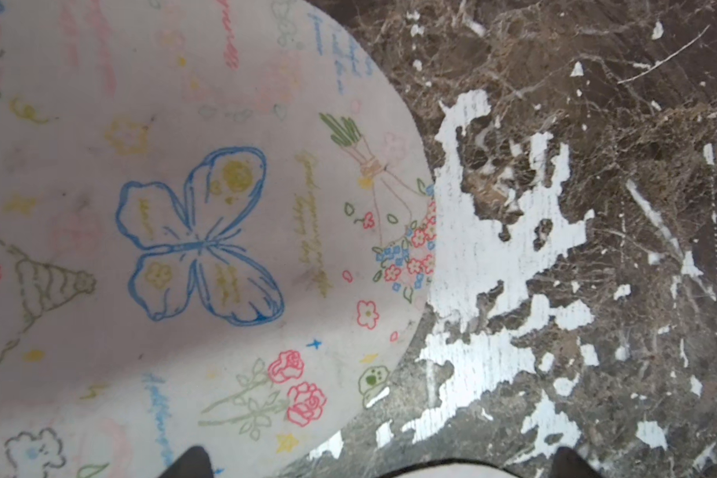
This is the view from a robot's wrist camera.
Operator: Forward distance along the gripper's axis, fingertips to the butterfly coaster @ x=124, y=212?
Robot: It's 0.053 m.
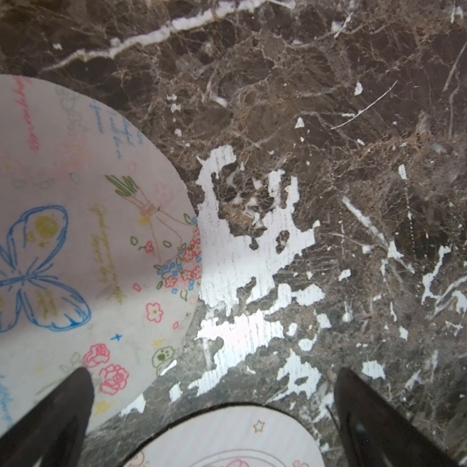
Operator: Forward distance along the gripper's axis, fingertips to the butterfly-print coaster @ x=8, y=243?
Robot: It's 0.044 m.
